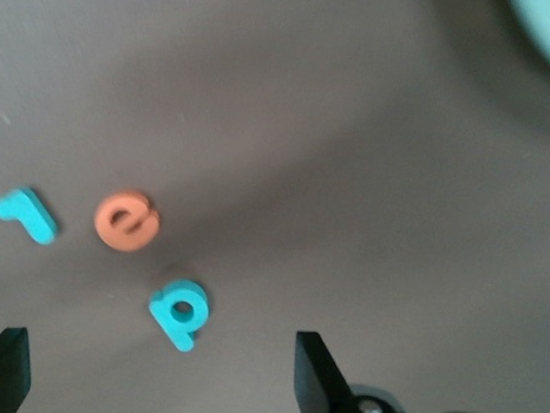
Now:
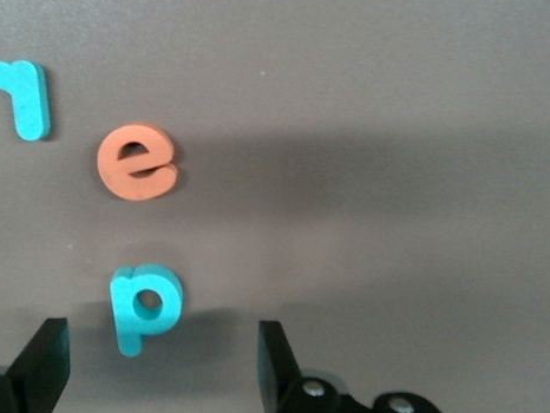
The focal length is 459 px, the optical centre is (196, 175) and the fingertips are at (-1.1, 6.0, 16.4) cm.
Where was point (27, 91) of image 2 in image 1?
[28, 211]
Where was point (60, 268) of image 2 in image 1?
[109, 312]
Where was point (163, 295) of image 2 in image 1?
[190, 301]
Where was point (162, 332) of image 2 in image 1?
[201, 325]
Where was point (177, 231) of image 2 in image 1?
[179, 253]
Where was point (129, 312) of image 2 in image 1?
[171, 321]
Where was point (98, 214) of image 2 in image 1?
[118, 266]
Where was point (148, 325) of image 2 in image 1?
[189, 324]
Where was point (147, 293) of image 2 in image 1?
[179, 304]
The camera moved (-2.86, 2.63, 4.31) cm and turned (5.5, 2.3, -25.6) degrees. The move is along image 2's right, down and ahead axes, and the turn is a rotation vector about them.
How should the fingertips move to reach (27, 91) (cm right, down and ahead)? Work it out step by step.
In image 1: (28, 211)
Lens distortion: small
Without the rotation = (28, 211) rotated by (-5.5, -2.3, 25.6) degrees = (-2, 173)
Shift in y = 173 - 91 = 82 px
Pixels from centre = 173 - 175 = -2 px
Depth = (focal length * move down - pixels from centre * move ahead) / shift = (459 * 2.63 - (-2) * 4.31) / 82 = (1207.17 - (-8.62)) / 82 = 1215.79 / 82 = 14.8 cm
Right of the camera = (x - centre x) * depth / focal length = (27 - 196) * 14.8 / 459 = -5.4 cm
Down from the camera = (y - centre y) * depth / focal length = (91 - 175) * 14.8 / 459 = -2.7 cm
Offset = (right, down, depth) - fingertips = (-5.4, -2.7, 14.8) - (-1.1, 6.0, 16.4) = (-4.3, -8.7, -1.6) cm
Would the fingertips close on that exact spot? no
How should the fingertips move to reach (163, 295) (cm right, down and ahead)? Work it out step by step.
In image 1: (190, 301)
Lens distortion: small
Without the rotation = (190, 301) rotated by (-5.5, -2.3, 25.6) degrees = (106, 329)
Shift in x = 106 - 163 = -57 px
Pixels from centre = 106 - 196 = -90 px
Depth = (focal length * move right - pixels from centre * move ahead) / shift = (459 * (-2.86) - (-90) * 4.31) / (-57) = (-1312.74 - (-387.9)) / (-57) = -924.84 / (-57) = 16.2 cm
Right of the camera = (x - centre x) * depth / focal length = (163 - 196) * 16.2 / 459 = -1.2 cm
Down from the camera = (y - centre y) * depth / focal length = (295 - 175) * 16.2 / 459 = 4.2 cm
Offset = (right, down, depth) - fingertips = (-1.2, 4.2, 16.2) - (-1.1, 6.0, 16.4) = (-0.1, -1.8, -0.2) cm
Would the fingertips close on that exact spot? maybe
